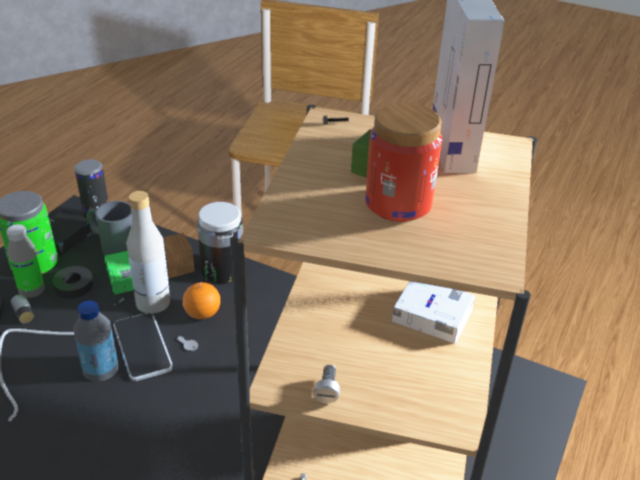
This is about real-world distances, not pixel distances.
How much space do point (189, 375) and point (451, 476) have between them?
443 millimetres

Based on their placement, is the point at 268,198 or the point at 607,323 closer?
the point at 268,198

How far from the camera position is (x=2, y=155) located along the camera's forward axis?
3.435 metres

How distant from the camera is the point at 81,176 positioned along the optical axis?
147.5 cm

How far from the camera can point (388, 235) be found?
0.770 m

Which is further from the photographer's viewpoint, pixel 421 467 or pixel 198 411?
pixel 198 411

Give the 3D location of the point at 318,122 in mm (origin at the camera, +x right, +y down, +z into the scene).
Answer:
(-2, -145, 947)

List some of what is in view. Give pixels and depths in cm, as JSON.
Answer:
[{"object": "phone", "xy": [142, 346], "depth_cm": 128.7}, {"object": "bottle", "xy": [95, 343], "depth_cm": 118.5}]

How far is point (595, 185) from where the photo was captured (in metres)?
3.390

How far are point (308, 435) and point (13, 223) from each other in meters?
0.645

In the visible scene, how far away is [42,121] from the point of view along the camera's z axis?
3.684 m

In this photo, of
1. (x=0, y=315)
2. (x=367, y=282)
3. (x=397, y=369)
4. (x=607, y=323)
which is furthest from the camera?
(x=607, y=323)

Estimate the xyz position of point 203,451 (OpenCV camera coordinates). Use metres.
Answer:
(-0.172, 0.312, 1.135)

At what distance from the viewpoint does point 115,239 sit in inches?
56.94

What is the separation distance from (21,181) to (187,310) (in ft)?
7.345

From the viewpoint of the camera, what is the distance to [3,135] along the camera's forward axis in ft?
11.715

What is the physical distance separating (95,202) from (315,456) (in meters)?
0.702

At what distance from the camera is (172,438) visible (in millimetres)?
1152
